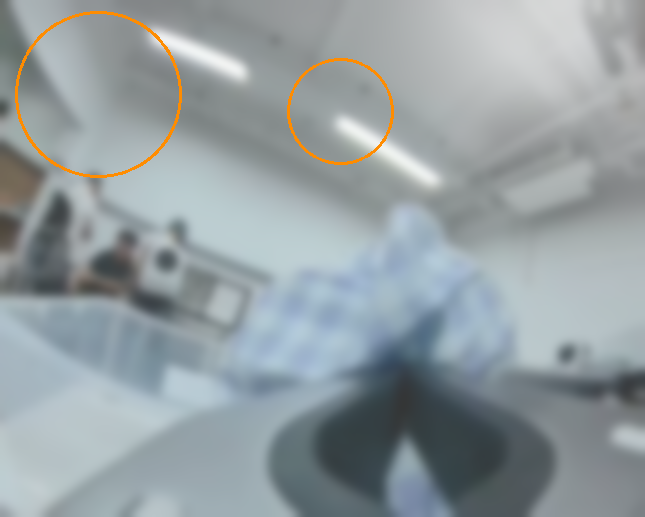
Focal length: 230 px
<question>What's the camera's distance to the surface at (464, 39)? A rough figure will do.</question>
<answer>4 ft</answer>
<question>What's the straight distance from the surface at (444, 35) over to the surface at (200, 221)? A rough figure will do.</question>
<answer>11 ft</answer>
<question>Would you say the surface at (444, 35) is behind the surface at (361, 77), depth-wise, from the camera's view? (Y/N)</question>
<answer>N</answer>
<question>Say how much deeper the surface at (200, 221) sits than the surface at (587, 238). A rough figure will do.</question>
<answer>6 ft</answer>
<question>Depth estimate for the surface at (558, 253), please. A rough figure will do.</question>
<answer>5 ft</answer>
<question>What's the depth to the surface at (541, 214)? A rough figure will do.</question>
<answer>6 ft</answer>
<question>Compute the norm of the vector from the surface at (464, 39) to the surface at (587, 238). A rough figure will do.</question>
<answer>7 ft</answer>
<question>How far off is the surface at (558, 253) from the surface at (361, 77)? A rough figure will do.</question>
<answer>9 ft</answer>
